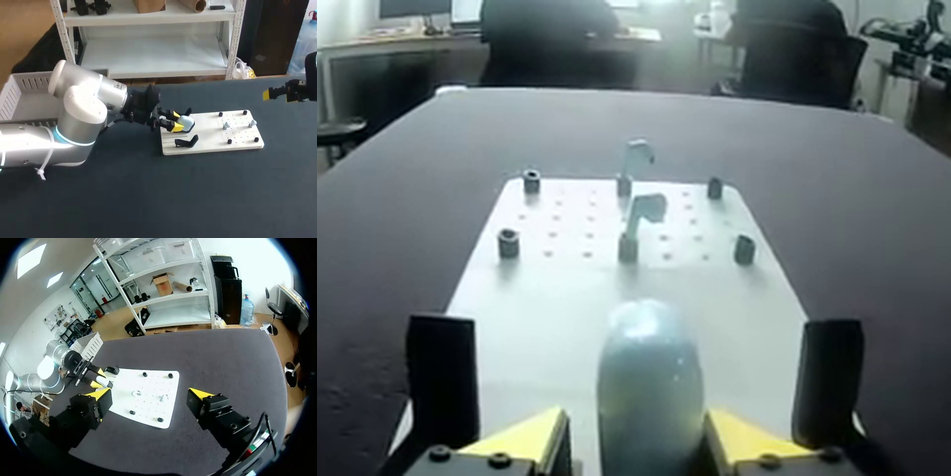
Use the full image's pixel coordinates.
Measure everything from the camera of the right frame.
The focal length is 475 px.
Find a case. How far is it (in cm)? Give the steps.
Position in the image: (646, 362)
Endpoints: (596, 411), (705, 411)
Size in the image = 705 - 596 = 109 px
Physical size ≈ 2.3 cm
Depth = focal length * physical size / size in the image = 475 * 2.3 / 109 = 10.0 cm
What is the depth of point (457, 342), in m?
0.128
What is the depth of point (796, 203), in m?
0.331
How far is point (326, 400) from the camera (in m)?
0.144
